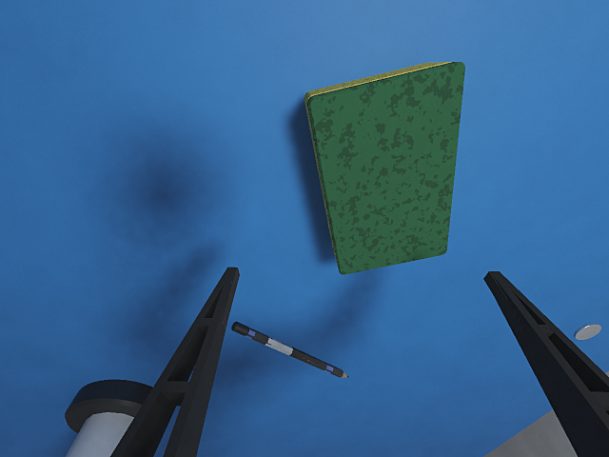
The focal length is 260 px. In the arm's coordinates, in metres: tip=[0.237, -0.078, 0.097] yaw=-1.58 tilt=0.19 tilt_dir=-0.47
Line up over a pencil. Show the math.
Pencil: at (286, 348)
Where the gripper would land: (345, 230)
Offset right in the picture ≈ -0.036 m
Offset up in the picture ≈ -0.139 m
Picture right, in the arm's axes = (cos(yaw), sin(yaw)) = (cos(-1.58), sin(-1.58)) = (-0.009, -1.000)
Picture up, in the arm's axes = (-sin(yaw), cos(yaw)) = (1.000, -0.009)
Move = offset right × picture right + offset up × picture up = -0.036 × (-0.009, -1.000) + (-0.139) × (1.000, -0.009) = (-0.139, 0.037) m
New position = tip + move = (0.237, -0.078) + (-0.139, 0.037) = (0.098, -0.041) m
Length of the move = √((-0.139)² + 0.037²) = 0.144 m
Lined up already (within 0.02 m)? 0.144 ≥ 0.02, so no
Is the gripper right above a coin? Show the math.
Coin: at (587, 331)
Where the gripper would land: (345, 230)
Offset right in the picture ≈ 0.255 m
Offset up in the picture ≈ -0.144 m
Picture right, in the arm's axes = (cos(yaw), sin(yaw)) = (cos(-1.58), sin(-1.58)) = (-0.009, -1.000)
Picture up, in the arm's axes = (-sin(yaw), cos(yaw)) = (1.000, -0.009)
Move = offset right × picture right + offset up × picture up = 0.255 × (-0.009, -1.000) + (-0.144) × (1.000, -0.009) = (-0.146, -0.254) m
New position = tip + move = (0.237, -0.078) + (-0.146, -0.254) = (0.091, -0.332) m
Length of the move = √((-0.146)² + (-0.254)²) = 0.293 m
Lined up (within 0.02 m)? 0.293 ≥ 0.02, so no
